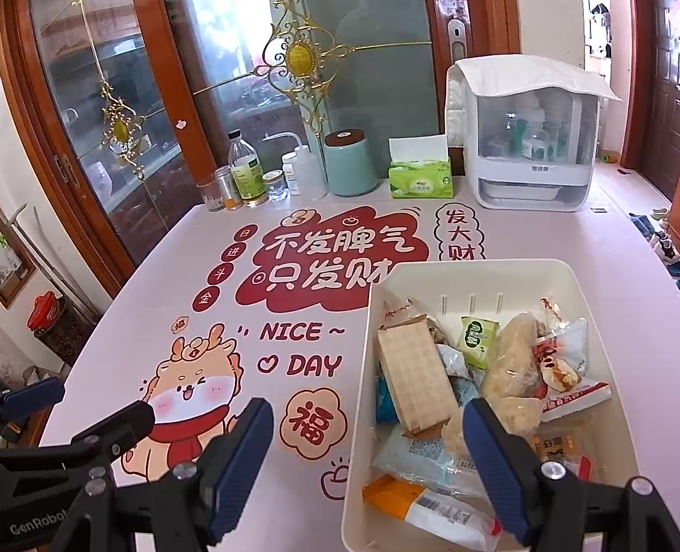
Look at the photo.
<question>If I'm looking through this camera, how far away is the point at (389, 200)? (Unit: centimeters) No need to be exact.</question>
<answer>69</answer>
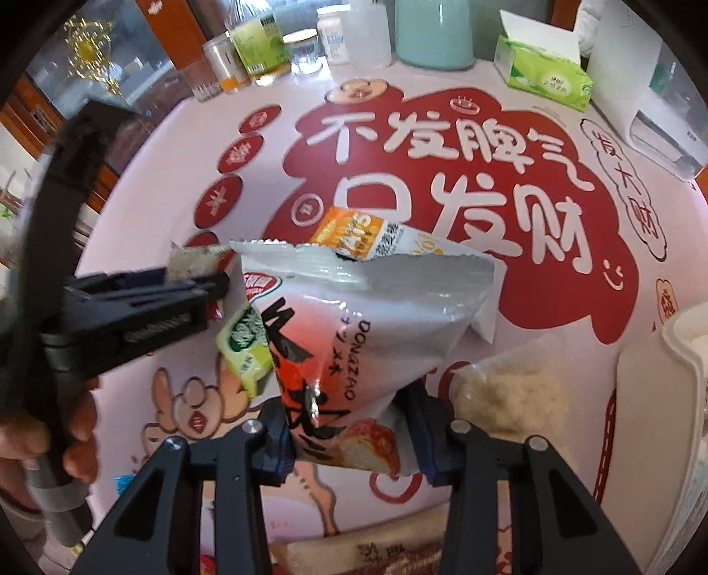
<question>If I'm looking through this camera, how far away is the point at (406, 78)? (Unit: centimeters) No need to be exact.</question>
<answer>25</answer>
